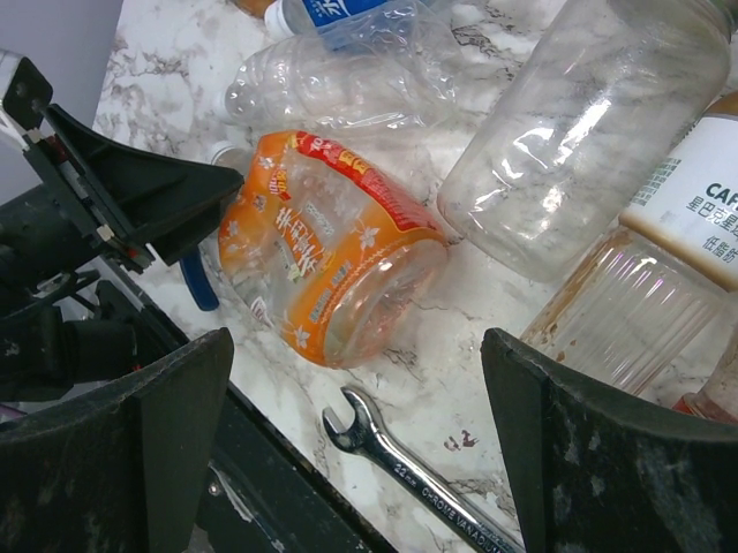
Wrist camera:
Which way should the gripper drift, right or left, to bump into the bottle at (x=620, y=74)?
Right.
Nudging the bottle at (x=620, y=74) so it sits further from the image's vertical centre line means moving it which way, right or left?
Right.
